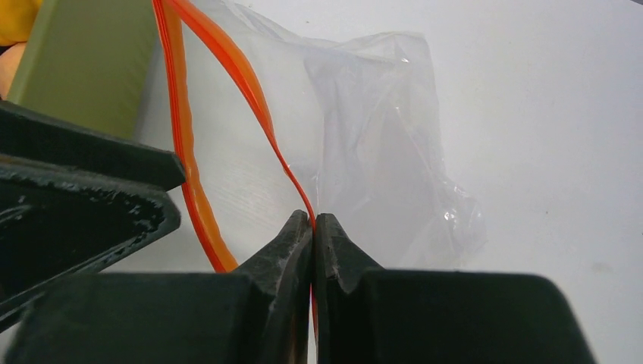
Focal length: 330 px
Between point x=426, y=28 and point x=26, y=270, the one closer to the camera is point x=26, y=270.
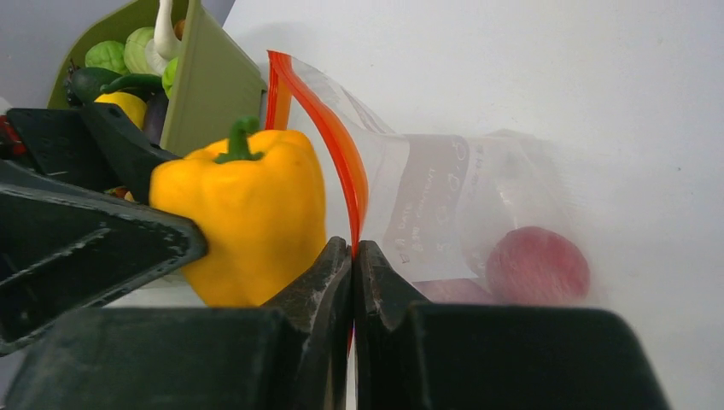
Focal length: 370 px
Between point x=626, y=74 and point x=148, y=66, the one closer to the camera is point x=626, y=74.
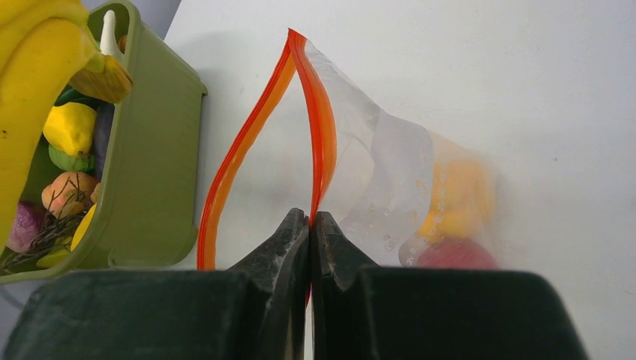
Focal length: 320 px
Between point x=56, y=52 and point x=529, y=246, the one closer to the camera is point x=56, y=52.
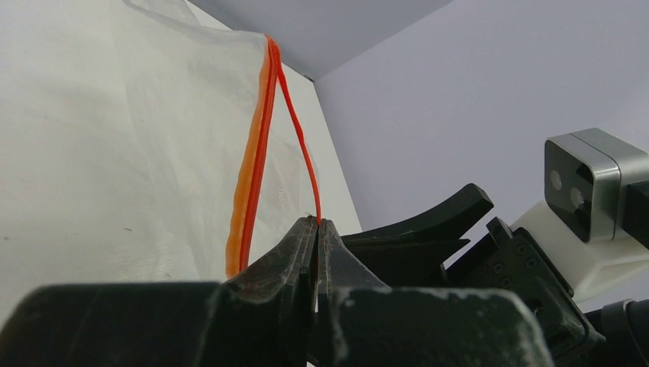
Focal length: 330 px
Between point x=366, y=340 and point x=84, y=279, the one closer to the camera is point x=366, y=340.
